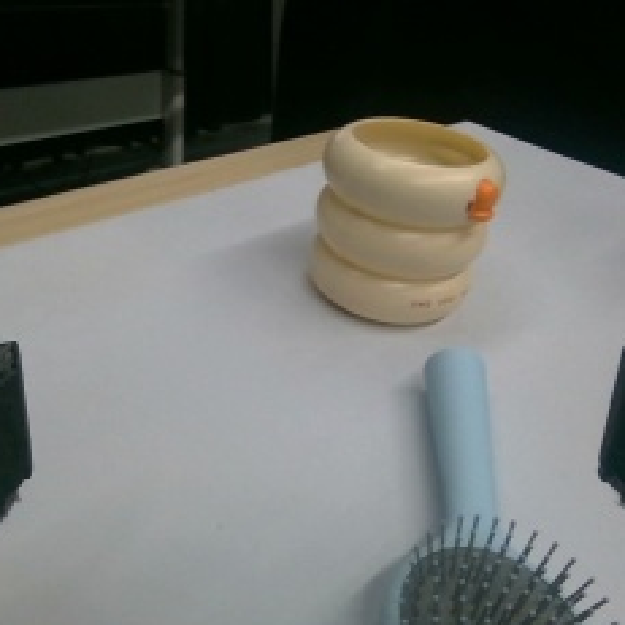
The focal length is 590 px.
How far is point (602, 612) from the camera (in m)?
0.221
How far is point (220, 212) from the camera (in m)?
0.458
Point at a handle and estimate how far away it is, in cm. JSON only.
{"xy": [455, 366], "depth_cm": 28.7}
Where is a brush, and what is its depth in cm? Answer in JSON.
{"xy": [482, 591], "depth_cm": 19.6}
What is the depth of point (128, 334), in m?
0.326
